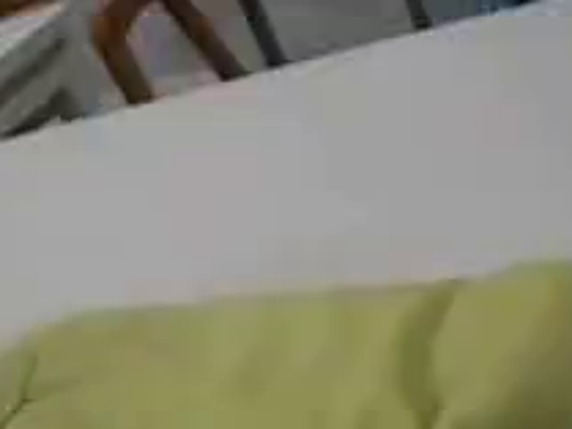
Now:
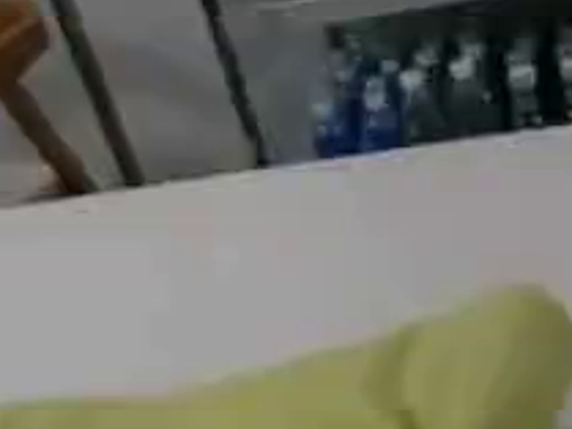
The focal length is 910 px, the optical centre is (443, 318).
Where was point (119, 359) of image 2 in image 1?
[386, 200]
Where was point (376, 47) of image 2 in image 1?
out of view
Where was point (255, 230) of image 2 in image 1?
[496, 70]
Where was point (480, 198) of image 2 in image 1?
out of view
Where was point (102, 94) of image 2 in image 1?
[253, 0]
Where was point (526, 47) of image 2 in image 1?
out of view
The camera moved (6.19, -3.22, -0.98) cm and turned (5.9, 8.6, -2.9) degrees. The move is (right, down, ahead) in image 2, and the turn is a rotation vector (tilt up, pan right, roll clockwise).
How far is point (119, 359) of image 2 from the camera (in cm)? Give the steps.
Match in image 1: (386, 200)
Lens distortion: small
Corrected for the turn = (386, 200) rotated by (-5.9, -8.6, 2.9) degrees = (251, 287)
Disparity in x = 251 - 119 = 132 px
Pixels from centre = 251 - 443 = -192 px
Depth = (focal length * move right - pixels from centre * move ahead) / disparity = (910 * 6.19 - (-192) * (-0.98)) / 132 = (5632.9 - 188.16) / 132 = 5444.74 / 132 = 41.2 cm
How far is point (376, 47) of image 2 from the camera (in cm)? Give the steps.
Match in image 1: out of view, so can't triangulate
Depth by eye ≈ 146.6 cm
